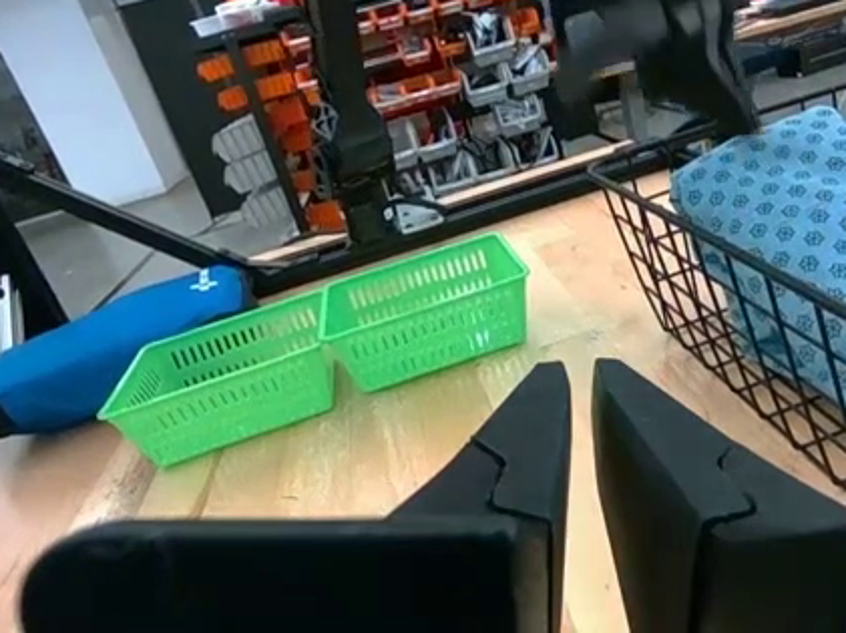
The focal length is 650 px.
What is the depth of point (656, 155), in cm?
77.2
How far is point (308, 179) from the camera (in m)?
2.616
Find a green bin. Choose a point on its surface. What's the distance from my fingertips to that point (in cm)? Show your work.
Where the fingertips would meet: pixel (575, 385), depth ~ 10.9 cm
Green bin: pixel (425, 312), depth ~ 44.2 cm
Ahead = object depth - fingertip depth = 44.2 - 10.9 = 33.3 cm
Right of the fingertips ~ -7.0 cm
Down from the fingertips ~ 0.7 cm
Total distance = sqrt(ahead**2 + right**2 + down**2) = sqrt(33.3**2 + (-7.0)**2 + 0.7**2) = 34.0 cm
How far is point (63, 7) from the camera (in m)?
4.221
